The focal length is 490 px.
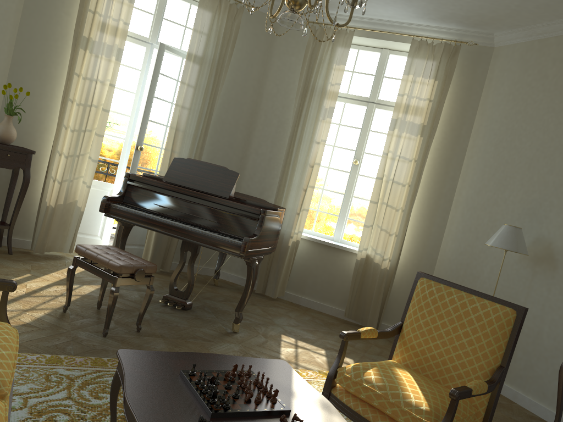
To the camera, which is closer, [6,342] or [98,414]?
[6,342]

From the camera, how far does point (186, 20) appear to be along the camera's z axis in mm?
6169

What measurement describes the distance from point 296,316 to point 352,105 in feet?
9.15

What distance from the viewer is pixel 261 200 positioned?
5.40 m

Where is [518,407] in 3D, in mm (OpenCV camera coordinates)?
(2091, 1741, 4307)

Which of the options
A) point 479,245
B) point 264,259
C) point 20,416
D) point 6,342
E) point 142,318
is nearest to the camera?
point 6,342

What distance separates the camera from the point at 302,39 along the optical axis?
20.4 feet

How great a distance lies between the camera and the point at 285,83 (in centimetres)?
629

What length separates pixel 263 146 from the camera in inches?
250

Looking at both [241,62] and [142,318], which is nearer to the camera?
[142,318]

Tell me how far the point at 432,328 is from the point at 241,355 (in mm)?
1692

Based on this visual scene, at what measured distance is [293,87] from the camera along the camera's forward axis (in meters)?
6.24

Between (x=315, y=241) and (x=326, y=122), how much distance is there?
4.81 feet

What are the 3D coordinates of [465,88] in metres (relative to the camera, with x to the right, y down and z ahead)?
(2.11, -1.40, 5.59)

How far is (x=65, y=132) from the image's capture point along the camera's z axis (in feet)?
17.5

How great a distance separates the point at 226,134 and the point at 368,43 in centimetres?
213

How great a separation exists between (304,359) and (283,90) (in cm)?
353

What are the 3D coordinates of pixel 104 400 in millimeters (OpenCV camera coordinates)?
(-977, 1047, 2687)

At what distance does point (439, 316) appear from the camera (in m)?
2.80

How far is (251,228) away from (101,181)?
8.85 feet

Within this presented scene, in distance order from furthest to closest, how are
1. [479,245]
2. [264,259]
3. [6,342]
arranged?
1. [264,259]
2. [479,245]
3. [6,342]

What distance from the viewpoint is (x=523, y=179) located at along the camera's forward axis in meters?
4.83
